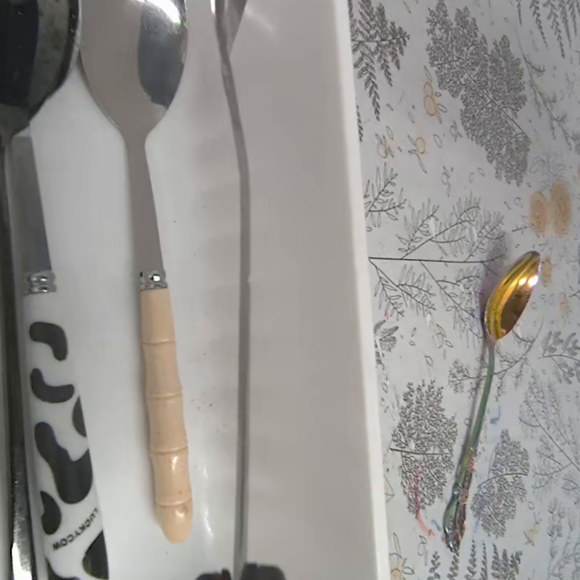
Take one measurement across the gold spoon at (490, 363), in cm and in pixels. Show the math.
Physical size ≈ 14.9 cm
Endpoints: (442, 526), (522, 255)
Apparent size = √((522 − 442)² + (526 − 255)²) = 283 px
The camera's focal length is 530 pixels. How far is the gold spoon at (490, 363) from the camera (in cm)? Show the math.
Depth = focal length × physical size ÷ apparent size = 530 × 14.9 ÷ 283 = 27.9 cm
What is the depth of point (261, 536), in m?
0.17
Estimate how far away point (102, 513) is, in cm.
15.5
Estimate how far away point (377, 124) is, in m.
0.25
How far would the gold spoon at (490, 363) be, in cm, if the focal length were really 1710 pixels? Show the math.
Depth = focal length × physical size ÷ apparent size = 1710 × 14.9 ÷ 283 = 90.0 cm
